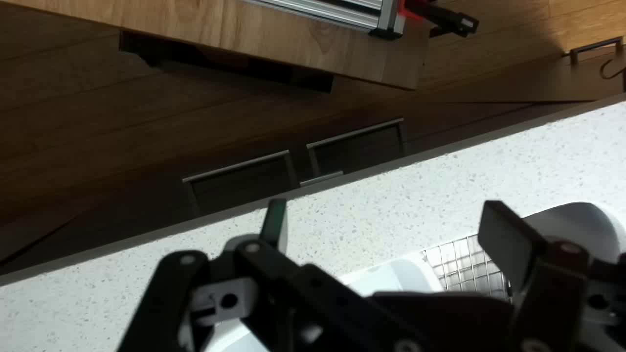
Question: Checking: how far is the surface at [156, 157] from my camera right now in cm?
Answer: 120.6 cm from the camera.

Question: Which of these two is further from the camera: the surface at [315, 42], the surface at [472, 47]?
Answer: My answer is the surface at [472, 47].

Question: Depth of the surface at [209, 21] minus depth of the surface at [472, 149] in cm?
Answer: It's 9.1 cm deeper.

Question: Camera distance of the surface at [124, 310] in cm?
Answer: Roughly 32.7 cm from the viewpoint.

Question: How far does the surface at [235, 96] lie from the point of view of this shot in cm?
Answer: Roughly 120.7 cm.

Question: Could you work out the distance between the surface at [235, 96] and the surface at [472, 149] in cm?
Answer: Just about 98.8 cm.

